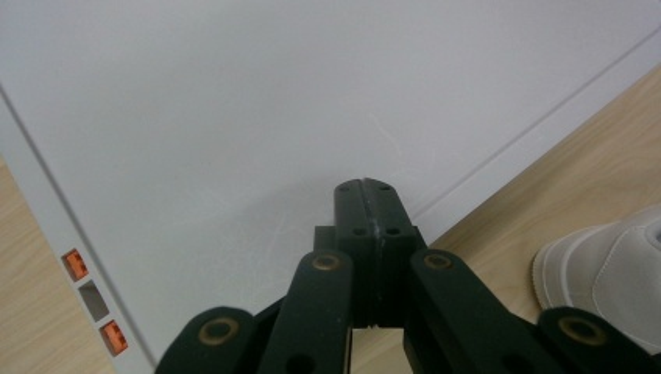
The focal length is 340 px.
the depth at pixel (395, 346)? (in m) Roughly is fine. 0.26 meters
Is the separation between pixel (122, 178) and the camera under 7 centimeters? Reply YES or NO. NO
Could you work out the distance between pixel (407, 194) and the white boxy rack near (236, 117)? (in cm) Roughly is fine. 7 centimeters
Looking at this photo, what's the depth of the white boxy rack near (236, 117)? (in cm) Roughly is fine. 12 centimeters
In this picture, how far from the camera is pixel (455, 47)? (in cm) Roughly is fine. 13 centimeters
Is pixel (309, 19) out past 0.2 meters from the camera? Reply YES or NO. NO
